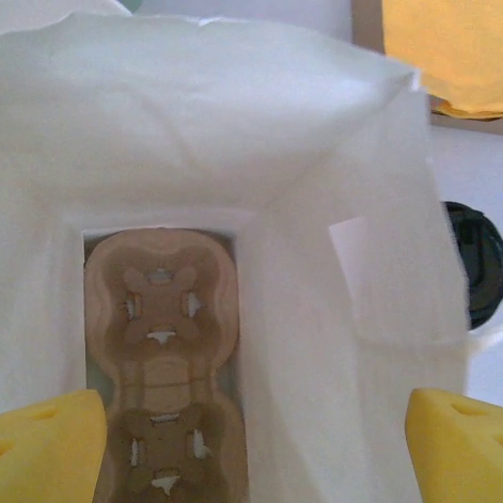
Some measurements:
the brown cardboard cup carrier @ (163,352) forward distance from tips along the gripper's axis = 17.0 cm
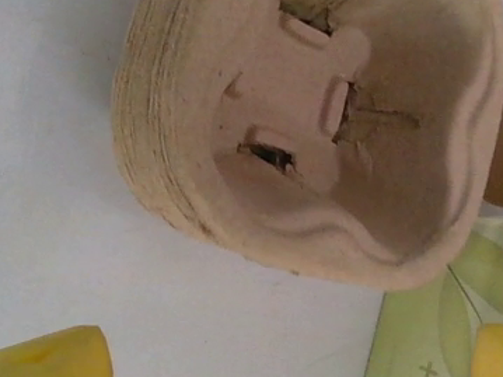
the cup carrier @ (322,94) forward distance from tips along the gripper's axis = 10.3 cm
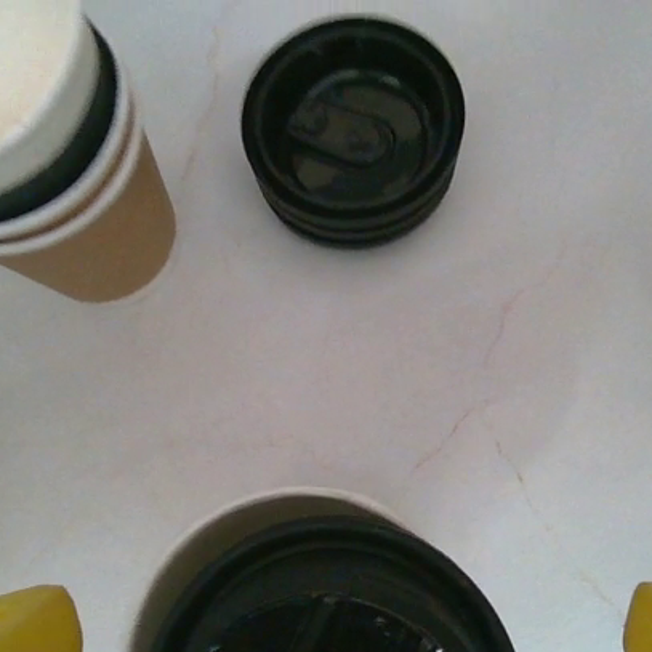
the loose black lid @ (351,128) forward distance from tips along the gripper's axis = 21.8 cm
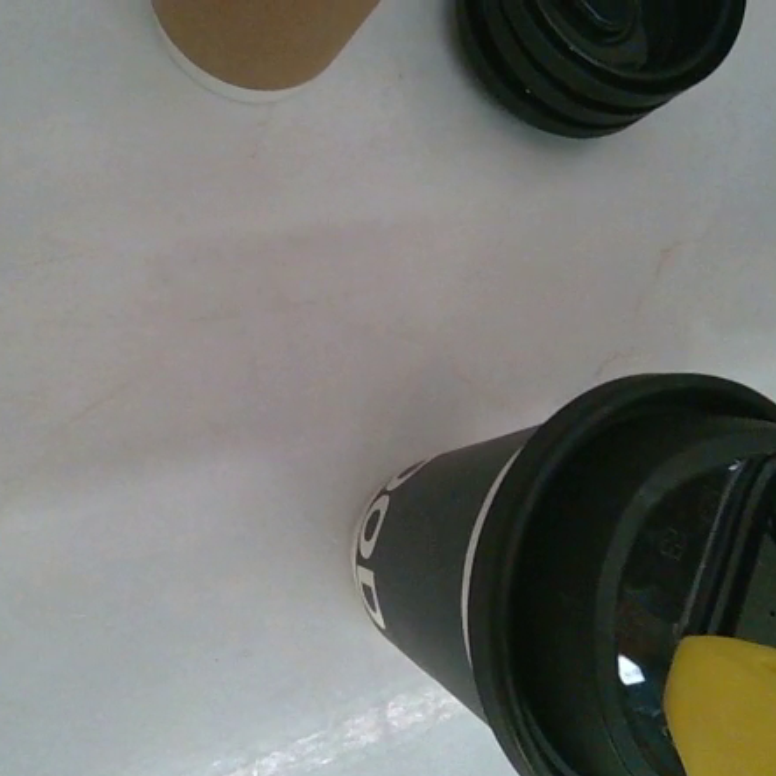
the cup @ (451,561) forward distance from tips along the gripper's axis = 4.4 cm
